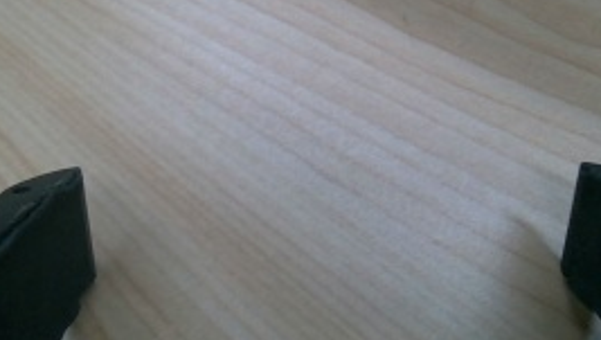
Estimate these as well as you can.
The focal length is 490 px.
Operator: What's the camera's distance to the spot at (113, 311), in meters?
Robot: 0.093 meters.
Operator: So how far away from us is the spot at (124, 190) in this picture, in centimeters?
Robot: 10.4 centimeters.
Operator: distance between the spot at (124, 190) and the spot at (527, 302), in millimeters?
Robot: 84 millimeters.
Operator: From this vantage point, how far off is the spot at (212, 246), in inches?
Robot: 3.9 inches.
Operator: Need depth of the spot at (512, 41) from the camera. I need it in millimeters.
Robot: 123 millimeters.
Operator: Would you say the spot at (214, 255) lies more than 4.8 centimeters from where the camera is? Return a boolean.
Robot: True
